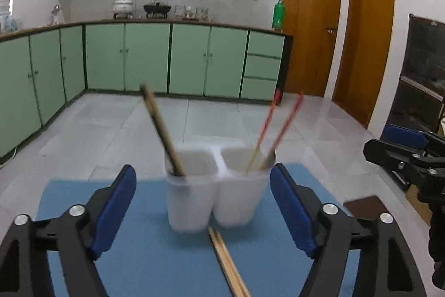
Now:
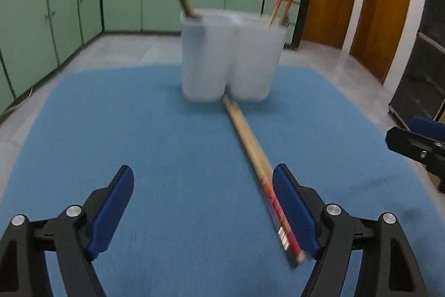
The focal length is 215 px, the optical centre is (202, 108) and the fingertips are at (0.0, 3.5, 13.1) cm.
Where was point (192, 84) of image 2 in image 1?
[177, 218]
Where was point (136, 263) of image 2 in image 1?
out of view
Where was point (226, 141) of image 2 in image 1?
[212, 277]
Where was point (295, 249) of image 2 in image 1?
out of view
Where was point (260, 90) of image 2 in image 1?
[244, 215]
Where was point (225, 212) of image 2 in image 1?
out of view
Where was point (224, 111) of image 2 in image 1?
[210, 243]
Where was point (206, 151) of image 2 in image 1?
[195, 289]
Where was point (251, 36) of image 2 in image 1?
[236, 184]
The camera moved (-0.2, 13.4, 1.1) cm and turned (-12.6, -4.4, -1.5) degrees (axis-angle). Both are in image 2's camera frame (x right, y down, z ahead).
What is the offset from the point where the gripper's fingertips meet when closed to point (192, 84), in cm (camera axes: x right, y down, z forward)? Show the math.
Match in image 1: (177, 218)
Lens distortion: too large to triangulate
Depth by eye ≈ 30.1 cm
Right of the camera ≈ -1.5 cm
Down from the camera ≈ -3.5 cm
Offset = (right, down, depth) - fingertips = (-1.5, -3.5, 30.1) - (0.0, 3.5, 13.1) = (-1.5, -7.0, 17.0) cm
Between the fingers? no
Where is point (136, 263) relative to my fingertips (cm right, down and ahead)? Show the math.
Match in image 1: out of view, so can't triangulate
Depth by eye ≈ 13.5 cm
Right of the camera ≈ -5.4 cm
Down from the camera ≈ 12.5 cm
Offset = (right, down, depth) - fingertips = (-5.4, 12.5, 13.5) - (0.0, 3.5, 13.1) = (-5.4, 9.0, 0.4) cm
Between the fingers? no
